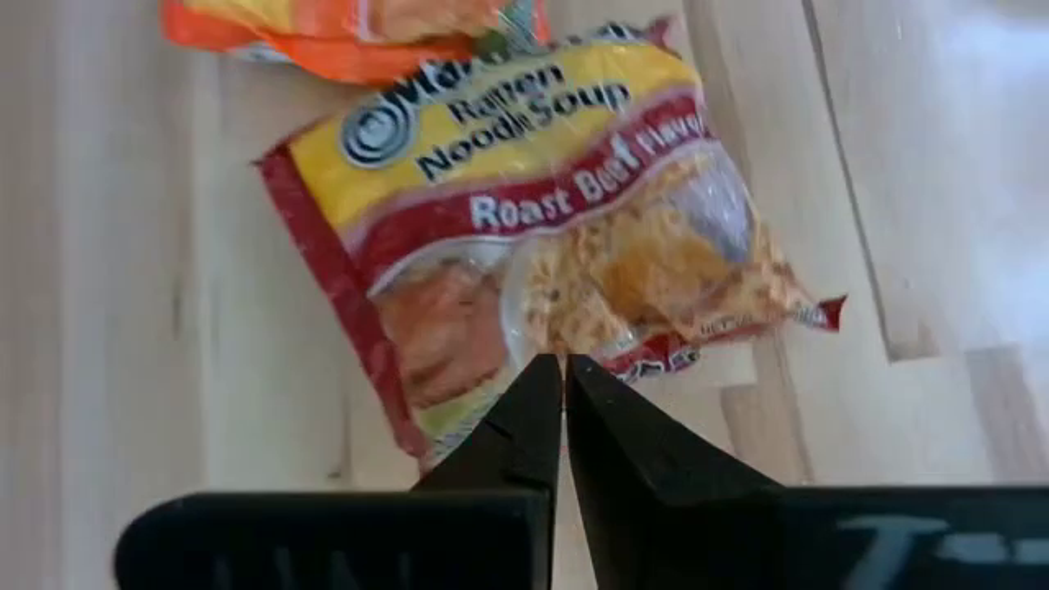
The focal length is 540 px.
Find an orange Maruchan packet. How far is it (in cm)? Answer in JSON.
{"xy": [358, 49], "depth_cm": 16.7}
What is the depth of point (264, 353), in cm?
17.4
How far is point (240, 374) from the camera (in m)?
0.17
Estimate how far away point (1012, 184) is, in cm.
18.3
